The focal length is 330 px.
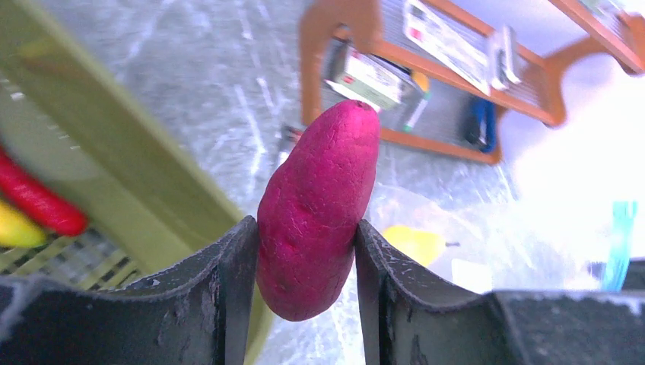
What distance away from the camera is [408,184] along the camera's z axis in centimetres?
59.6

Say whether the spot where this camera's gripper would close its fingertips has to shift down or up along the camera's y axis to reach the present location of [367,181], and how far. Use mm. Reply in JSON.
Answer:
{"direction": "up", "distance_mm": 19}

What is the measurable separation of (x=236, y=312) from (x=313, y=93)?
1.374ft

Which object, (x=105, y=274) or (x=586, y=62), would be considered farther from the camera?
(x=586, y=62)

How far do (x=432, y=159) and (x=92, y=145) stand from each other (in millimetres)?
554

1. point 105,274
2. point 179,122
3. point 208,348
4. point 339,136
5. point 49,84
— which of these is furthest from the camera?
point 179,122

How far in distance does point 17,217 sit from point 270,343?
28.5 centimetres

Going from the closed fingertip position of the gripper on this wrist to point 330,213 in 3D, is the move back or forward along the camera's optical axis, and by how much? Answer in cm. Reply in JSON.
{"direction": "back", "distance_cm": 2.6}

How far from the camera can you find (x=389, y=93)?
1.769 feet

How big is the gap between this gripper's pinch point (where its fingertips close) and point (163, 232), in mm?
255

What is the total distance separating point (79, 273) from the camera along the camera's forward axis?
0.985 ft

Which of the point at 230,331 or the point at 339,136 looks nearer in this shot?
the point at 230,331

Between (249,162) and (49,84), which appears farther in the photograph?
(249,162)

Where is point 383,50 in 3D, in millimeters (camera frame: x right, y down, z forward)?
(74, -159, 388)

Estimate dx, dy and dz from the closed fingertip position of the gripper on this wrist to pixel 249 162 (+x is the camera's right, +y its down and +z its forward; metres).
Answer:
(-0.090, -0.047, 0.289)

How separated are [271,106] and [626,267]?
438mm

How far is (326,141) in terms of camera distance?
4.57 inches

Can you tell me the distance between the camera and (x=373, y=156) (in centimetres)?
12.3

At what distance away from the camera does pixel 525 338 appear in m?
0.031

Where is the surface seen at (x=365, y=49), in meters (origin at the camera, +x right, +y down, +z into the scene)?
(0.051, -0.157, 0.382)

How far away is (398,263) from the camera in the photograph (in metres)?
0.092

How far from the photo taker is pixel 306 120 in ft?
1.594

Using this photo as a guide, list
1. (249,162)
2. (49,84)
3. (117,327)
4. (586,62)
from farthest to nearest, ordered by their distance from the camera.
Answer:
(586,62) > (249,162) > (49,84) > (117,327)

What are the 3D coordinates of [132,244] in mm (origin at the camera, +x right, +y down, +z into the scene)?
(-190, 60, 328)

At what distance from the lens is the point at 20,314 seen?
0.109 ft

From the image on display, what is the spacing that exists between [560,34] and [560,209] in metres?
0.402

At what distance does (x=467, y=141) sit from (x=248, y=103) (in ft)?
1.596
